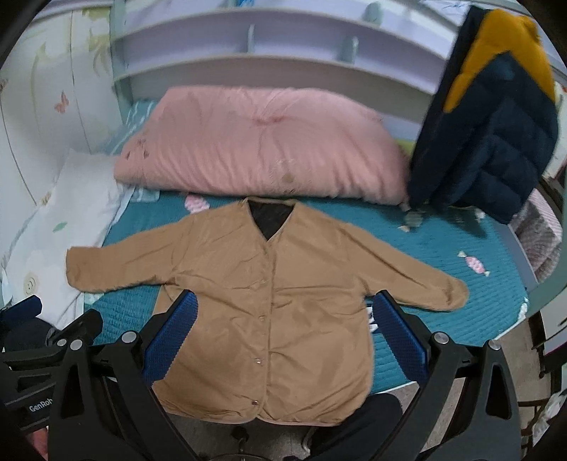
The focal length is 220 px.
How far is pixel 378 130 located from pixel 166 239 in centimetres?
71.0

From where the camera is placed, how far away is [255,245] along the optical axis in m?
0.53

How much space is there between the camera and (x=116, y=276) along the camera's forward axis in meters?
0.41

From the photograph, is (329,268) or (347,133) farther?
(347,133)

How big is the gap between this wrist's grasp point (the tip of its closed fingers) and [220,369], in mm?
311

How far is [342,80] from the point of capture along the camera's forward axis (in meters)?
0.83

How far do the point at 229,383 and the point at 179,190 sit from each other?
1.916 feet

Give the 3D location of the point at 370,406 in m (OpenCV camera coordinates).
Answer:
(0.167, 0.338, 0.290)

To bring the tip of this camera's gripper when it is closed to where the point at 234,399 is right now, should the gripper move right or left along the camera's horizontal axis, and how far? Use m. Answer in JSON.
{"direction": "left", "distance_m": 0.087}

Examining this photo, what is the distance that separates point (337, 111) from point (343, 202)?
0.979 ft

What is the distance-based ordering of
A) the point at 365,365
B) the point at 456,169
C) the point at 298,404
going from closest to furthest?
1. the point at 298,404
2. the point at 365,365
3. the point at 456,169

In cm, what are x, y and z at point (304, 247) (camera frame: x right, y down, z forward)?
(5.1, 4.1, 53.1)

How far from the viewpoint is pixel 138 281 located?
41.1 centimetres

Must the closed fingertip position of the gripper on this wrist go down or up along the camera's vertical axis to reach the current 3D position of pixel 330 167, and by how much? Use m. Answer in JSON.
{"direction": "up", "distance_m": 0.206}

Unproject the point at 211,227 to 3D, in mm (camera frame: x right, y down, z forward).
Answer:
(-186, -8, 545)

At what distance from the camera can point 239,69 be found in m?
0.79

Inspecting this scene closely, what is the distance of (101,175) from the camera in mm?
524

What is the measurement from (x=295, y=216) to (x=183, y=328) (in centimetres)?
51.0

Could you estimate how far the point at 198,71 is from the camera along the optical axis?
0.78 meters

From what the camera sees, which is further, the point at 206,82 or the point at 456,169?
the point at 206,82

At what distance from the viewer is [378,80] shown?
0.81m

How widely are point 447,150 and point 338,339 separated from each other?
0.49 metres

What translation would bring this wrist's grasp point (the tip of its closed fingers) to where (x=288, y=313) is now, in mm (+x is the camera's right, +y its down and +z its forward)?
(10, 130, 287)

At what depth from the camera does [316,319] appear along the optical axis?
0.41 meters

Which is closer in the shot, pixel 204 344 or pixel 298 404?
pixel 298 404

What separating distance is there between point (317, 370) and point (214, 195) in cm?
55.8

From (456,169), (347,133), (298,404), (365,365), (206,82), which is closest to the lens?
(298,404)
